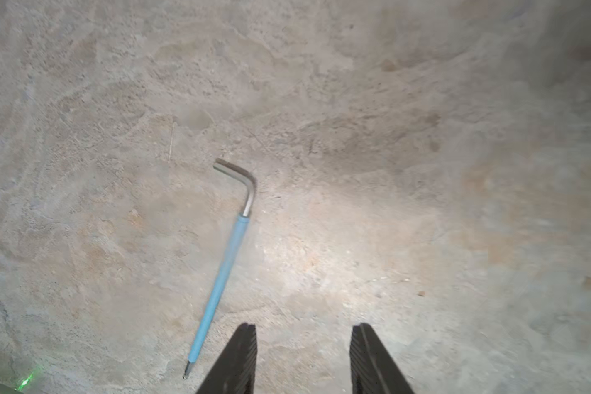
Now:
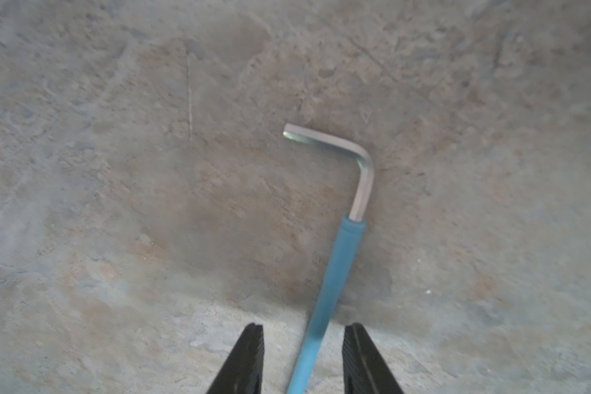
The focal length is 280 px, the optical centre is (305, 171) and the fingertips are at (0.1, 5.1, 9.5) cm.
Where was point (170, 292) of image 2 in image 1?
[143, 246]
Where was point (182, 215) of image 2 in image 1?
[157, 201]
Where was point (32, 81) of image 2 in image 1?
[93, 120]
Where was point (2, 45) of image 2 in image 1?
[82, 101]
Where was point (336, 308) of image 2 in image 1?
[234, 267]
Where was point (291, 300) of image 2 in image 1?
[211, 259]
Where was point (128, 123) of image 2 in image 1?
[138, 148]
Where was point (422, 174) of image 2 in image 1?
[279, 197]
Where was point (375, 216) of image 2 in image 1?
[256, 216]
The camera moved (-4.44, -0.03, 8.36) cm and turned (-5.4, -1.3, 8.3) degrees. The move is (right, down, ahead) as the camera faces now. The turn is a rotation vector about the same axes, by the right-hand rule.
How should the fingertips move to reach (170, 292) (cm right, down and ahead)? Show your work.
In image 1: (143, 246)
Lens distortion: small
Corrected for the turn = (143, 246) rotated by (5.4, 1.3, -8.3) degrees = (165, 239)
Disparity in y = 239 - 292 = -53 px
Pixels from centre = 239 - 171 = 68 px
Depth = (focal length * move down - pixels from centre * move ahead) / disparity = (280 * (-0.03) - 68 * 8.36) / (-53) = (-8.4 - 568.48) / (-53) = -576.88 / (-53) = 10.9 cm
Right of the camera ~ -5.3 cm
Down from the camera ~ 4.4 cm
From the fingertips = (right, down, depth) - fingertips = (-5.3, 4.4, 10.9) - (0.1, 5.1, 9.5) = (-5.4, -0.7, 1.4) cm
Is that point where the fingertips would close? no
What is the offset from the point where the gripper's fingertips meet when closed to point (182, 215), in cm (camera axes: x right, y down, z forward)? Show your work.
In image 1: (157, 201)
Lens distortion: small, but non-square pixels can throw off triangulation
Depth by eye ~ 9.5 cm
Right of the camera = (x - centre x) * depth / focal length = (182 - 305) * 9.5 / 280 = -4.2 cm
Down from the camera = (y - centre y) * depth / focal length = (215 - 171) * 9.5 / 280 = 1.5 cm
From the fingertips = (right, down, depth) - fingertips = (-4.2, 1.5, 9.5) - (0.1, 5.1, 9.5) = (-4.3, -3.6, 0.0) cm
Is that point where the fingertips would close? no
